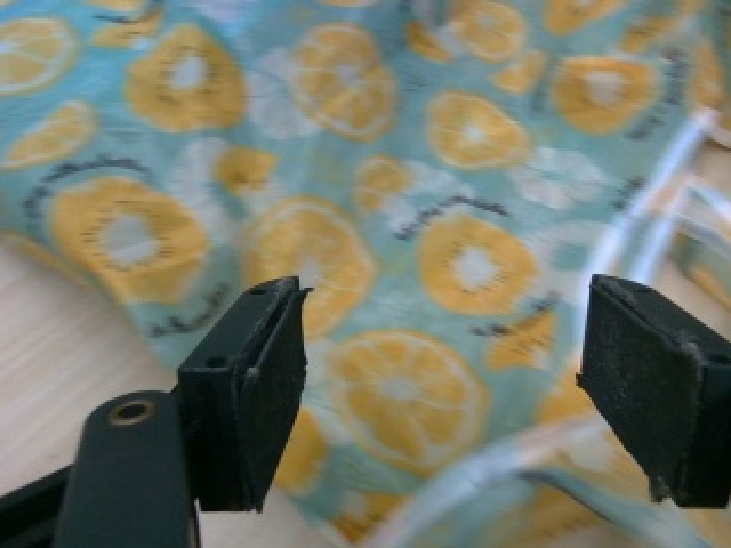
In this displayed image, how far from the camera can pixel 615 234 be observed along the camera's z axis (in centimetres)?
21.0

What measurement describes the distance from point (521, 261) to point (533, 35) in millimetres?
129

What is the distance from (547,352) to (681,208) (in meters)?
0.108

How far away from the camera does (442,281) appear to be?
0.199 metres

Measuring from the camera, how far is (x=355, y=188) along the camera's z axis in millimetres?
219

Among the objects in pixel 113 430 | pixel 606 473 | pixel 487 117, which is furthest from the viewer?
pixel 487 117

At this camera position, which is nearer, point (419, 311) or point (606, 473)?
point (606, 473)

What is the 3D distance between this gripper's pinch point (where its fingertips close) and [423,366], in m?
0.071

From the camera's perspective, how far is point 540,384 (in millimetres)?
174

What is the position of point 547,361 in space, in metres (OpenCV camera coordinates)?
(0.067, 0.033, 0.178)

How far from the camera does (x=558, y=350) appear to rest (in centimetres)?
18.1

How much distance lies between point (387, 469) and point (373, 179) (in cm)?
12.2

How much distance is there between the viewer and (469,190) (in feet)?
0.710

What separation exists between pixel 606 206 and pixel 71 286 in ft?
0.738

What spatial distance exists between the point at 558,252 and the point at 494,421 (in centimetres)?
8.0

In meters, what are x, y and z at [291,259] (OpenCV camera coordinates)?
(-0.029, -0.006, 0.203)

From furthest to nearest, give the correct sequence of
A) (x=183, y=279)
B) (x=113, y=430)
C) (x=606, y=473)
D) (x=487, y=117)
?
(x=487, y=117) → (x=183, y=279) → (x=606, y=473) → (x=113, y=430)

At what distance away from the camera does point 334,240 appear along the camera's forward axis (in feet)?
0.683

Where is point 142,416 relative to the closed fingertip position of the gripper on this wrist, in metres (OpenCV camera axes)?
(-0.049, 0.012, -0.044)

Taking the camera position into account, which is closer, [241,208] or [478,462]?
[478,462]

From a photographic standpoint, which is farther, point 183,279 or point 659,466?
point 183,279

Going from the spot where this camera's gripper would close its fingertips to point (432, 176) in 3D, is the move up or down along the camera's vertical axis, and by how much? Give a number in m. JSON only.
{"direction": "up", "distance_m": 0.050}

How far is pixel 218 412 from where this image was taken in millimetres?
70

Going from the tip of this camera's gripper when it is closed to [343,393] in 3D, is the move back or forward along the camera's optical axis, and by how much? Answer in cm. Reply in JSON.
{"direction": "forward", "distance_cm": 6.3}

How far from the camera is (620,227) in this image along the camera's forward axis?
0.212 metres

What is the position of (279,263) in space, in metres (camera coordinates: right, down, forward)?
(-0.034, -0.004, 0.202)

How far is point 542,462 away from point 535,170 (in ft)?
0.431
